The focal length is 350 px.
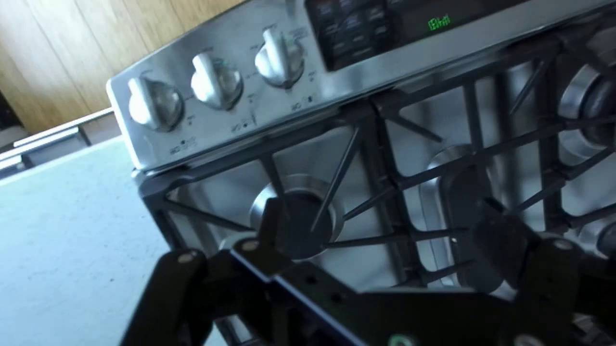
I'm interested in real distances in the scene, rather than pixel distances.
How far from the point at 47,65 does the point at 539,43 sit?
4.515 feet

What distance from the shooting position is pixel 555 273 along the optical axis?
96 mm

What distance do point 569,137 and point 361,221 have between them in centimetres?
29.4

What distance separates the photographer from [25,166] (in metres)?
0.460

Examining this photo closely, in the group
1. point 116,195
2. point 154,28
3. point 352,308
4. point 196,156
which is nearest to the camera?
point 352,308

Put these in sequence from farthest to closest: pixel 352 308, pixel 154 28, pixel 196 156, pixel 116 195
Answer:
pixel 154 28 > pixel 116 195 > pixel 196 156 > pixel 352 308

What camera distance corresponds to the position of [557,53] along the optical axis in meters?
0.398

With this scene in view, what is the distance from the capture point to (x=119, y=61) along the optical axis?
3.875ft

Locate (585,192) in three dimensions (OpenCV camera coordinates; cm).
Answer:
(38.5, 2.5, 49.6)

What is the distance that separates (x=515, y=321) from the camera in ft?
0.247

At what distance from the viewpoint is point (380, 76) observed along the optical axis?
0.389 m

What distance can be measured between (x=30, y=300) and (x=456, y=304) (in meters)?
0.548

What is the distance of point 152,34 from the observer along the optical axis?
3.832ft

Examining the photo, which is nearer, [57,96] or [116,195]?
[116,195]

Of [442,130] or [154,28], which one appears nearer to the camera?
[442,130]

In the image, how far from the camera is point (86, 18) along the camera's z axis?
113.3 cm

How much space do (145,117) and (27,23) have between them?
1.142 metres

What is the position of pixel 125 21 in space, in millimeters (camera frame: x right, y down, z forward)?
(-602, -497, 1146)

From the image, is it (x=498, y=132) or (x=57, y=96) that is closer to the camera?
(x=498, y=132)

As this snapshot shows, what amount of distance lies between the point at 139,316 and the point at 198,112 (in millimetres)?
321

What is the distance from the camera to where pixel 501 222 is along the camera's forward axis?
13.9 centimetres

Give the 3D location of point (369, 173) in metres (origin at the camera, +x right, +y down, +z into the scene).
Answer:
(0.071, -0.001, 0.433)

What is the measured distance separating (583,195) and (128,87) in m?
0.601
